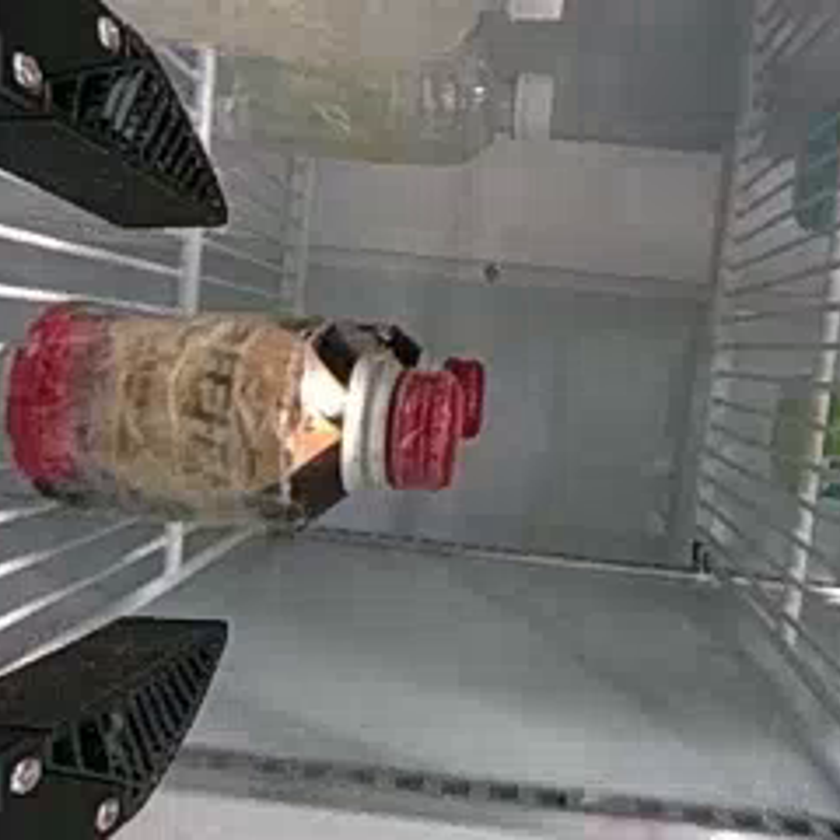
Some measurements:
**Question:** What's the depth to the bottle near (211, 418)?
**Answer:** about 0.217 m

**Question:** I need the width of the red cap near (428, 411).
**Answer:** about 0.022 m

**Question:** What's the overall length of the red cap near (428, 411)?
**Answer:** about 0.035 m

**Question:** Compute the depth of the red cap near (428, 411) in camera coordinates.
**Answer:** about 0.233 m

